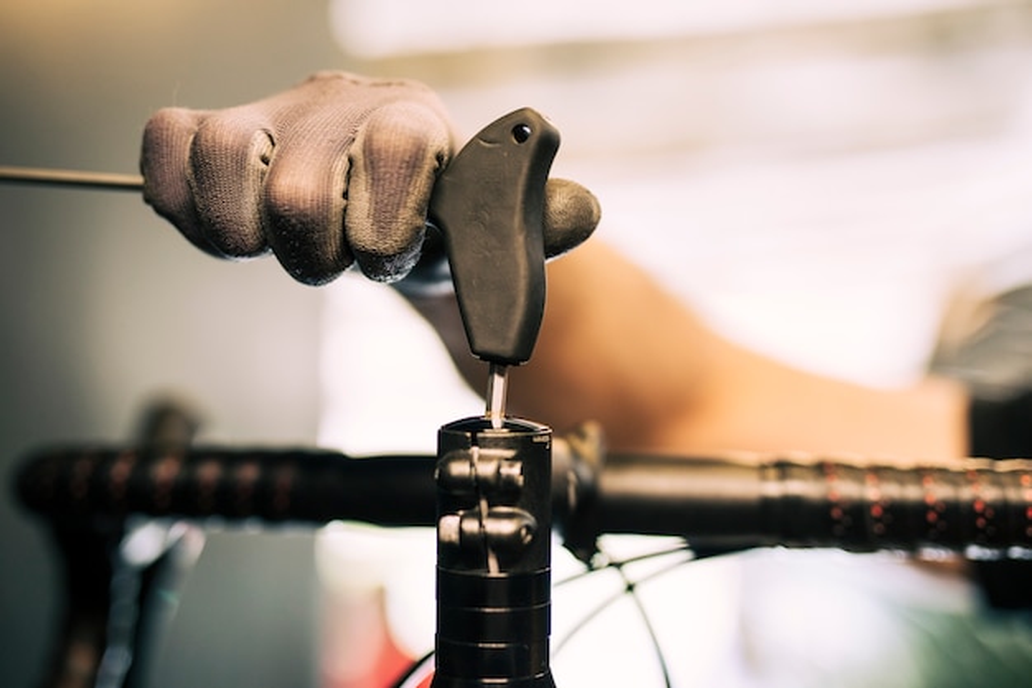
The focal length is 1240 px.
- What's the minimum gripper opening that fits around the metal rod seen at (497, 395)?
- 0.5 centimeters
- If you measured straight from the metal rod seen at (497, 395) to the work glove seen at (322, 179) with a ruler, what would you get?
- 8.8 centimeters
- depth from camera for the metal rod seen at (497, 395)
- 38.7 centimeters
